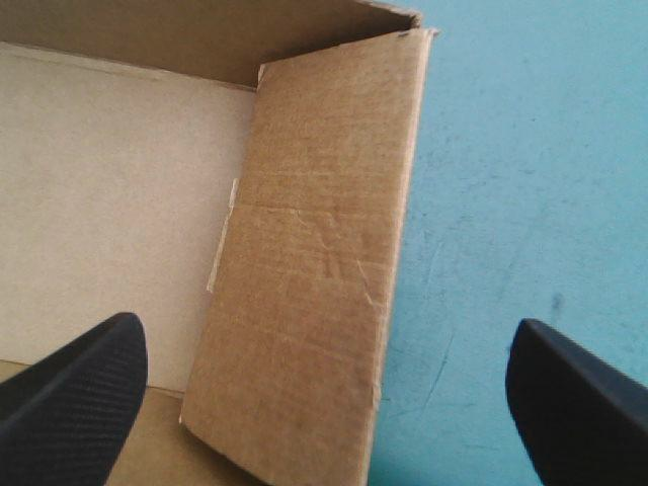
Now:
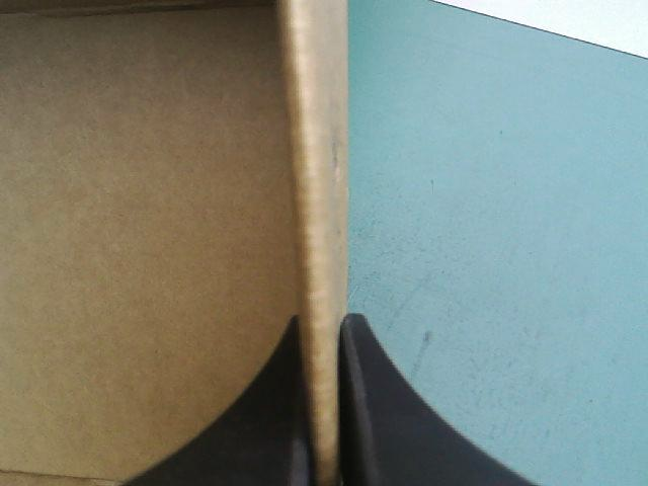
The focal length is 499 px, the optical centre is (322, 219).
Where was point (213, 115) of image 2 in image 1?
out of view
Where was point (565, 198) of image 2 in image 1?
out of view
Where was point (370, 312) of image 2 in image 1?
[466, 279]
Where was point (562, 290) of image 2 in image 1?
out of view
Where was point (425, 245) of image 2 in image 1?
[532, 164]
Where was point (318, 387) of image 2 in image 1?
moved
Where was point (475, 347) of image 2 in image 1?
[626, 306]
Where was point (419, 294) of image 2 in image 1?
[535, 240]
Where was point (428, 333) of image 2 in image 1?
[558, 297]
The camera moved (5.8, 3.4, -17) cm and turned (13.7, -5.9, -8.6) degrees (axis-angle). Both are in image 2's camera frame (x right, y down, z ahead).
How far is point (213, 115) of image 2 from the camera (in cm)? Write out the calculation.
Match in image 1: out of view, so can't triangulate
Estimated depth ≈ 17.0 cm
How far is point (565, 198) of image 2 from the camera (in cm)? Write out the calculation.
Match in image 1: out of view, so can't triangulate
Estimated depth ≈ 46.0 cm
